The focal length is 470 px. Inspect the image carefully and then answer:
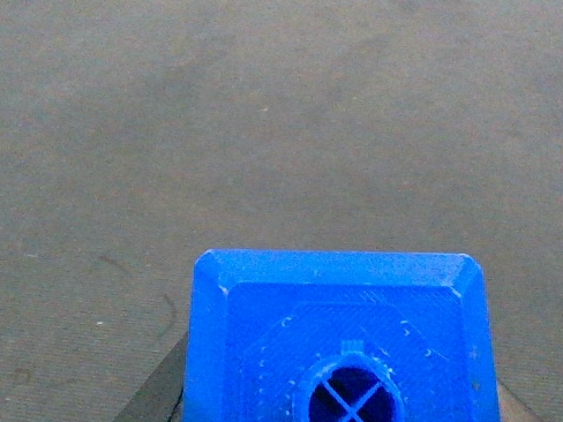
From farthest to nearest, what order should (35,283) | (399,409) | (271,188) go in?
(271,188) → (35,283) → (399,409)

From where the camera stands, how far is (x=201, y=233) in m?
0.388

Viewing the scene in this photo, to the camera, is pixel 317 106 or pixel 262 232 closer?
pixel 262 232

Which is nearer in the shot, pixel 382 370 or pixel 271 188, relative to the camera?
pixel 382 370

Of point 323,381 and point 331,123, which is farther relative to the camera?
point 331,123

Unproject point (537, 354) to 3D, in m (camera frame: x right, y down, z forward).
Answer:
(0.168, 0.095, 0.302)

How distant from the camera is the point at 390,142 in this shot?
475mm

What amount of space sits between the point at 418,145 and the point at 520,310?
201 millimetres

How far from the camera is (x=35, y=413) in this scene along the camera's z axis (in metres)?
0.286

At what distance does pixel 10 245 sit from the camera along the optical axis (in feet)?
1.271

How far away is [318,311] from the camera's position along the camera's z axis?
0.223 feet

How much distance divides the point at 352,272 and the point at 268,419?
0.024 metres

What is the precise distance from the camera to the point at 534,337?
0.311m

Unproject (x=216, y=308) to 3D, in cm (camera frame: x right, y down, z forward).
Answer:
(-1.0, 1.4, 6.8)

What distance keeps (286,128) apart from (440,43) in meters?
0.288

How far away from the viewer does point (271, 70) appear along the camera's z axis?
58.9cm

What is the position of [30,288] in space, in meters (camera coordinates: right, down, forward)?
(-0.192, 0.060, 0.354)

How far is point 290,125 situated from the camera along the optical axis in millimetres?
502

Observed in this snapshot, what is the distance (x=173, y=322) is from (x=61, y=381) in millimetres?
79

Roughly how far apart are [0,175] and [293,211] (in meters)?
0.292

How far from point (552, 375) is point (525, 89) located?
0.371 meters

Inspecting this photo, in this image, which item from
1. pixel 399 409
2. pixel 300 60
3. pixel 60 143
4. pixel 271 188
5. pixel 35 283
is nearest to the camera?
pixel 399 409

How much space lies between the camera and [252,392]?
0.065m
